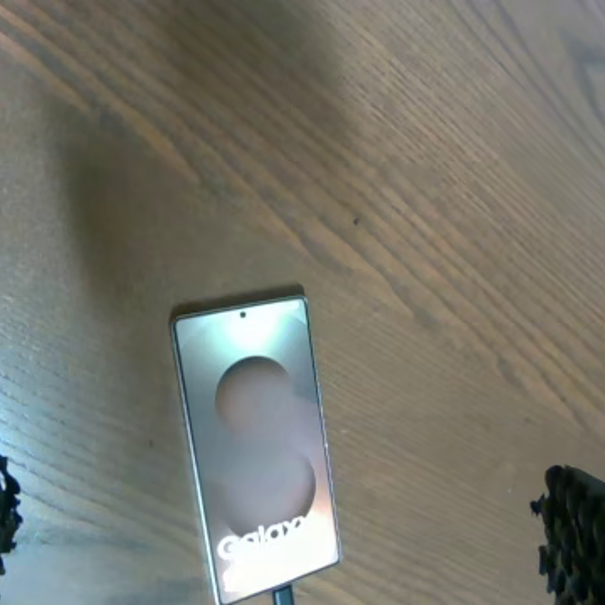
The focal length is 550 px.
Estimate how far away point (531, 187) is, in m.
0.397
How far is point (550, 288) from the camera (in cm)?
40.6
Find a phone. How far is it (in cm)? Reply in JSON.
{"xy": [244, 347], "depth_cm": 29.6}
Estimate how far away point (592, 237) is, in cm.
42.5
